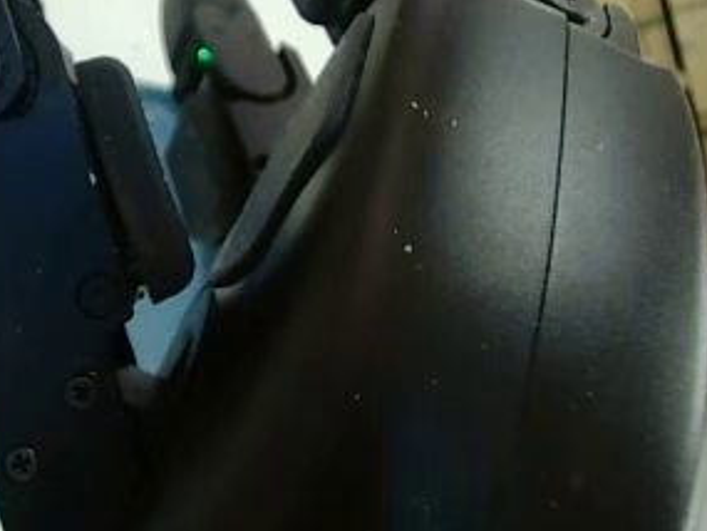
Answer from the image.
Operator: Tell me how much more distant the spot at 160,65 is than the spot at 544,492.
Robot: 0.309 meters
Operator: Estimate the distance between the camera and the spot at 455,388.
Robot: 0.067 meters
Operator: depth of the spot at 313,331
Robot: 0.067 meters
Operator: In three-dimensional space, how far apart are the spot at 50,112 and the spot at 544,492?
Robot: 0.056 meters
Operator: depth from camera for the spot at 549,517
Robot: 0.069 meters
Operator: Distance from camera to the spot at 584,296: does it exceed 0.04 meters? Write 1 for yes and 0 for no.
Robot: 1
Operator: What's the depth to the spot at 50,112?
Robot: 0.072 meters
